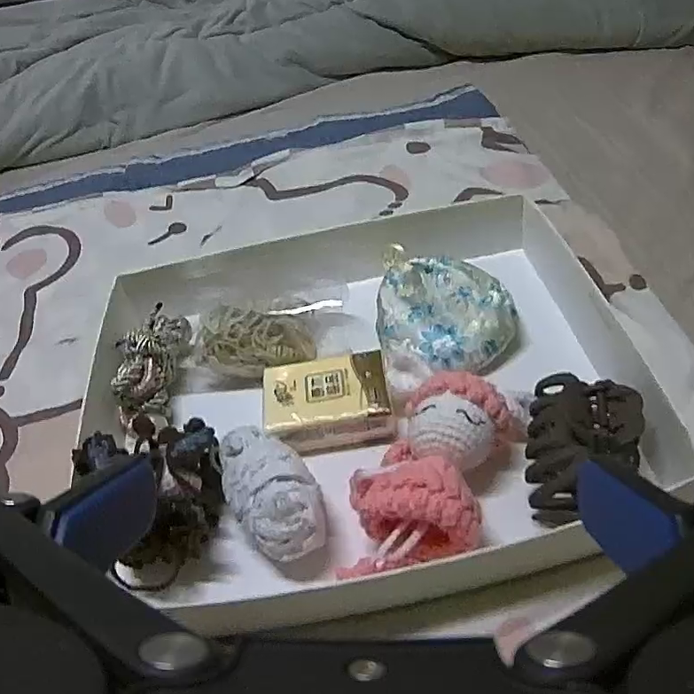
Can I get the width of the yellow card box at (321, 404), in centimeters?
7.3 centimeters

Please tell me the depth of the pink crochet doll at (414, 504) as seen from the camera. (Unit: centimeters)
29.9 centimeters

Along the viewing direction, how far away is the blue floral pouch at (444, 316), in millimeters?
422 millimeters

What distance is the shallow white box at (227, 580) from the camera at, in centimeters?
31.8 centimeters

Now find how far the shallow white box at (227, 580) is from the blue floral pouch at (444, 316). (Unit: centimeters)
21.0 centimeters

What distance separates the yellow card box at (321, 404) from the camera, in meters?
0.373 meters

